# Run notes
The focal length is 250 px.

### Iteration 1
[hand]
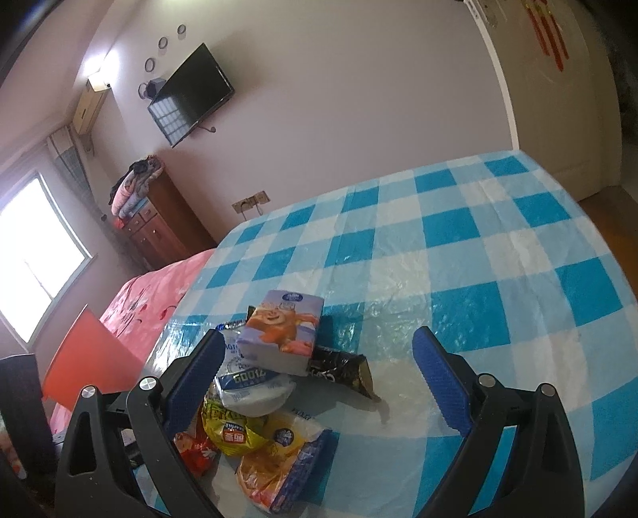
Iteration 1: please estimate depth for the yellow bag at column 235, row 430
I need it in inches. 4.9 inches

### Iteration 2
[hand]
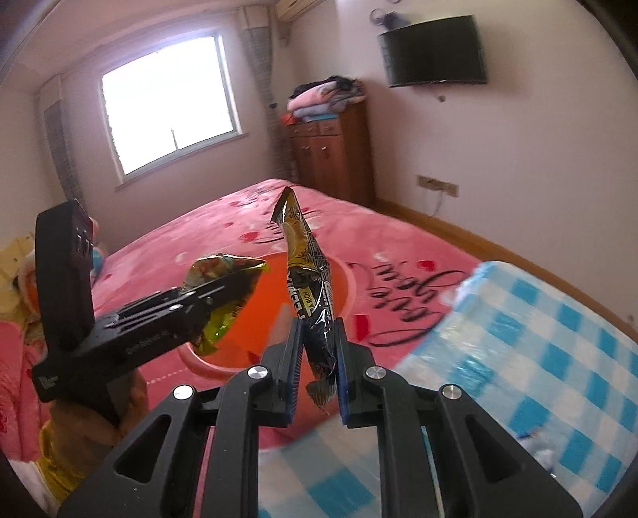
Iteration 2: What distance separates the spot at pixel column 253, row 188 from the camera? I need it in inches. 63.7 inches
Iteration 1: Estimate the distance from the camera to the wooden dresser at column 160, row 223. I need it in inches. 68.4 inches
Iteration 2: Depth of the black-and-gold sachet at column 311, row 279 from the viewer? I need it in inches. 5.4 inches
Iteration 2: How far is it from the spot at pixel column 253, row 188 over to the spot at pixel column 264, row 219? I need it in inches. 27.1 inches
